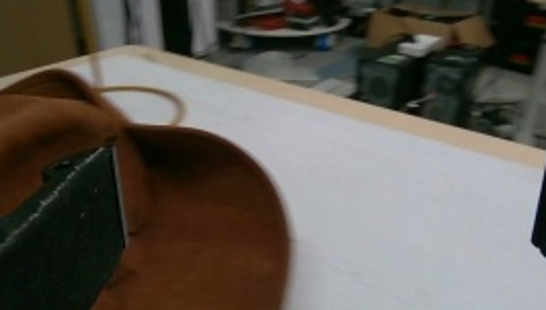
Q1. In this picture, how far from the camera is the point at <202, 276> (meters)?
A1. Approximately 0.245 meters.

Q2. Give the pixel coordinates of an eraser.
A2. Can't see any eraser.

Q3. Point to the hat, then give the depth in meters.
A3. <185, 239>, 0.273 meters

